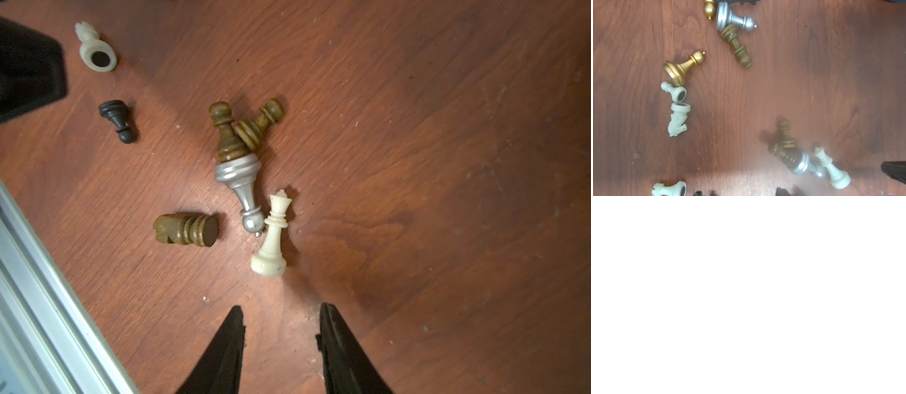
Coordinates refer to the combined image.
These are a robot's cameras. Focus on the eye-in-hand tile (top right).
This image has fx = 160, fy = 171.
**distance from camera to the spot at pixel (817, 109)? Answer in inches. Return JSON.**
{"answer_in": 7.2}

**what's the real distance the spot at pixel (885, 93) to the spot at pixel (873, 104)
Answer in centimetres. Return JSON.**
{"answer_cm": 2.0}

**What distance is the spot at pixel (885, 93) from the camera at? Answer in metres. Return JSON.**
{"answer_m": 0.194}

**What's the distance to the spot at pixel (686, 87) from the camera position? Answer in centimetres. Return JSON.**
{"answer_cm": 16.5}

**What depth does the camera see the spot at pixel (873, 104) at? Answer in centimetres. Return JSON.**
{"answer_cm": 19.1}

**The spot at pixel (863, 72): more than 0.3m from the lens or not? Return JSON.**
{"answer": false}

